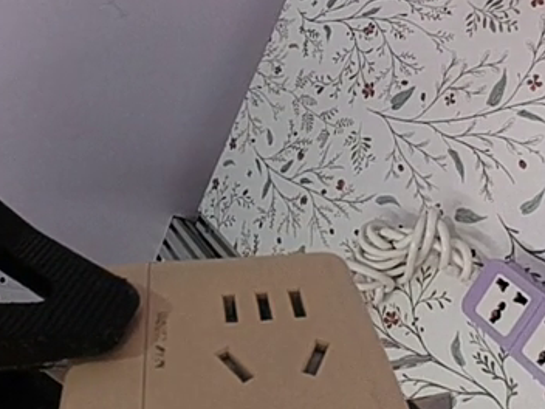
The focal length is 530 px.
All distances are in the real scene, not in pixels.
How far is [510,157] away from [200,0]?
1.607ft

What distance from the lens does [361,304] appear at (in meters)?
0.097

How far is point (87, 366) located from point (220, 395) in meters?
0.022

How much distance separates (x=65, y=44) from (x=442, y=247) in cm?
52.7

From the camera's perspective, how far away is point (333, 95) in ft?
1.940

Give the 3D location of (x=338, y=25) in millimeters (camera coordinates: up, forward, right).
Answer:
(214, 609, 81)

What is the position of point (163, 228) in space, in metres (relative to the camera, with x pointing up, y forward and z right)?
(-0.039, 0.831, -0.173)

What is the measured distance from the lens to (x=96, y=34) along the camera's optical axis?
2.137 ft

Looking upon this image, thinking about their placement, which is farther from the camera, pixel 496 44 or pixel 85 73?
pixel 85 73

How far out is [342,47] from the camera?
594 mm

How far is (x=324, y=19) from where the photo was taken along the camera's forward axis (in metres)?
0.631

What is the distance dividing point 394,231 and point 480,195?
0.080m

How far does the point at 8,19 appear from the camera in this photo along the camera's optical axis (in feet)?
1.914

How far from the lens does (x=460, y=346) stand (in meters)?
0.403

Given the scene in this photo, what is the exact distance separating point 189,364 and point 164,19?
0.680 m

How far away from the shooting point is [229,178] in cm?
72.9

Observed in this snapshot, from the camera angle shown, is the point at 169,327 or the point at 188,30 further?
the point at 188,30

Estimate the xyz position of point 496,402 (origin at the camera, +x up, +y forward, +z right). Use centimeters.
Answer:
(-15.3, 36.5, 17.3)

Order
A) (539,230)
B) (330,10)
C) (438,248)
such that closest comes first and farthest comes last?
(539,230)
(438,248)
(330,10)

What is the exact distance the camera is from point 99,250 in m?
0.787

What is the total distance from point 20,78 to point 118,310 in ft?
2.100

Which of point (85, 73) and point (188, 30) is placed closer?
point (85, 73)

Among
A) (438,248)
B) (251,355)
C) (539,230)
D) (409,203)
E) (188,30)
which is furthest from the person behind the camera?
(188,30)
